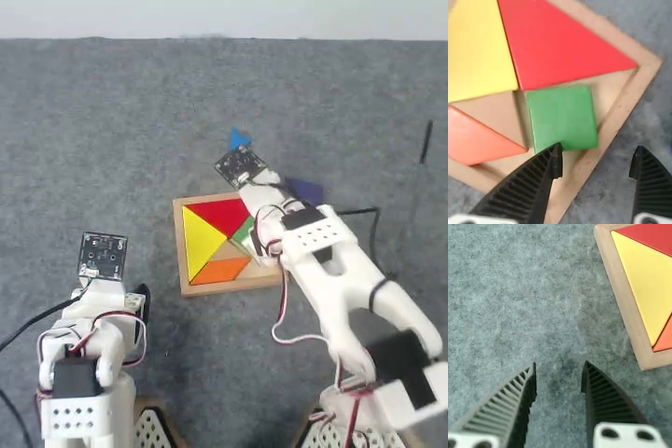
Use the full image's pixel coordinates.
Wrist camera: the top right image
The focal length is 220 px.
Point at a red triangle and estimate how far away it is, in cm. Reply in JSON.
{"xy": [557, 43], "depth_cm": 12.7}
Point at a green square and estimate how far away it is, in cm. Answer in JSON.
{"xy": [561, 117], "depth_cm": 13.1}
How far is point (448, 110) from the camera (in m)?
0.12
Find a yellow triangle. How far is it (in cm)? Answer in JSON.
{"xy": [468, 58], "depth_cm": 12.1}
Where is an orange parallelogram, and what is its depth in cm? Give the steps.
Position in the image: (468, 138)
Edge pixels: (455, 160), (478, 120)
Size in pixels = √((478 − 455)² + (160 − 120)²) = 46 px
Physical size ≈ 2.7 cm
Distance from the camera = focal length × physical size / size in pixels = 220 × 2.7 / 46 = 12.9 cm
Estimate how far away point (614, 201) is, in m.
0.15
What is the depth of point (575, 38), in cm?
12.8
